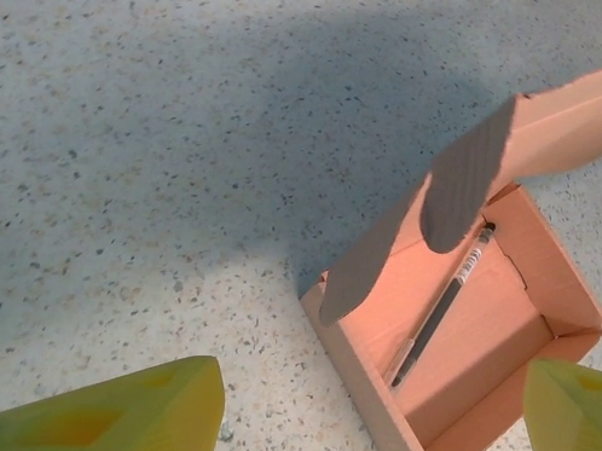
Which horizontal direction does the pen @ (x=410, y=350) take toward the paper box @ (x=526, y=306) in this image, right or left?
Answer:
right
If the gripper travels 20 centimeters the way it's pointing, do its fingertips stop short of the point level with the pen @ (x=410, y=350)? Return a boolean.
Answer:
false
